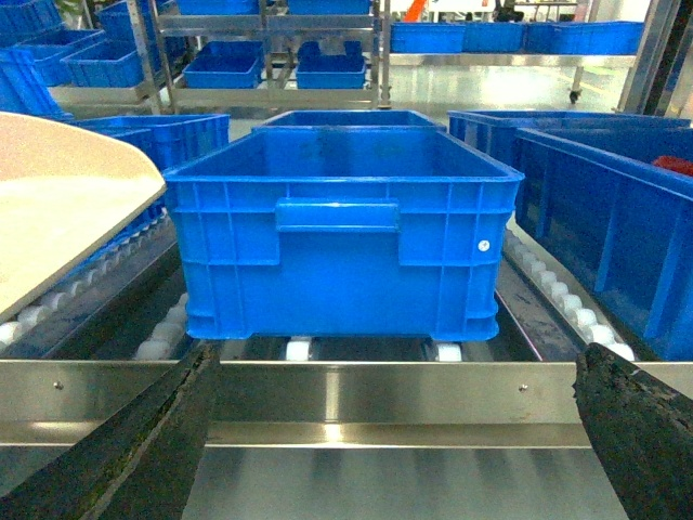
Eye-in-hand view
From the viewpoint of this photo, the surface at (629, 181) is 44.7 cm away.
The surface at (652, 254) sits 40.9 cm from the camera.
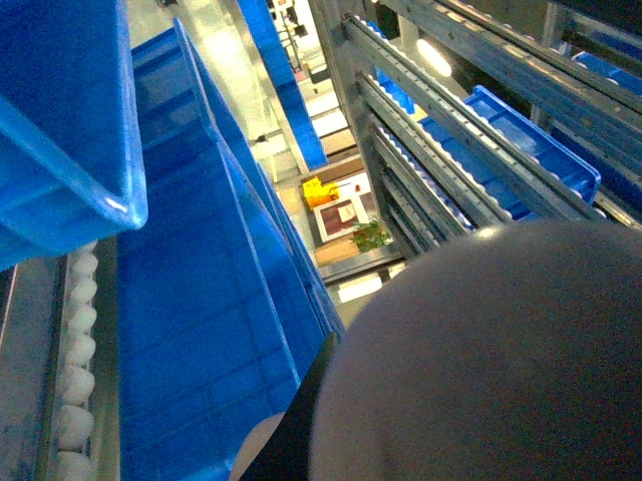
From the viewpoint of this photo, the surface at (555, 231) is 6.9 cm away.
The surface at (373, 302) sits 8.0 cm from the camera.
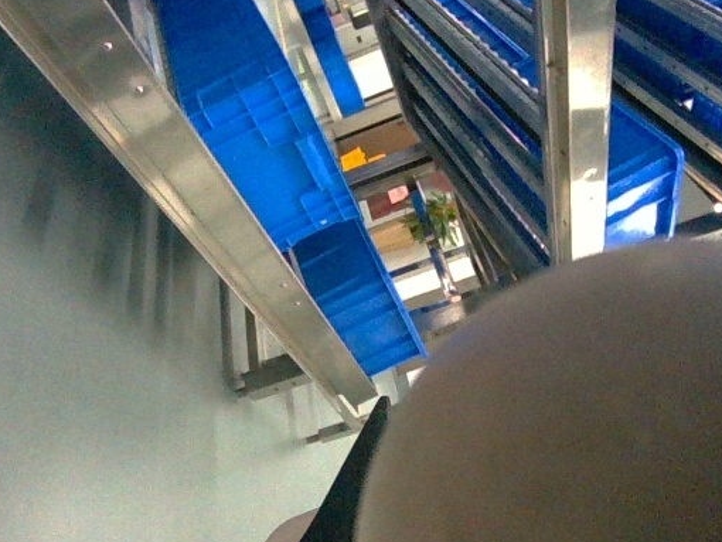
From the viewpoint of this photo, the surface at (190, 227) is 80.4 cm away.
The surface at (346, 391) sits 124.6 cm from the camera.
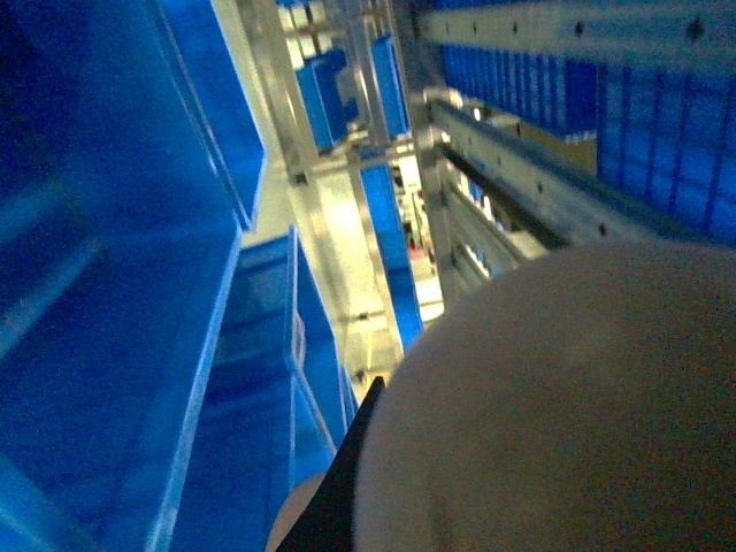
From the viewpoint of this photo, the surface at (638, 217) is 34.2 cm away.
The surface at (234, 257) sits 49.8 cm from the camera.
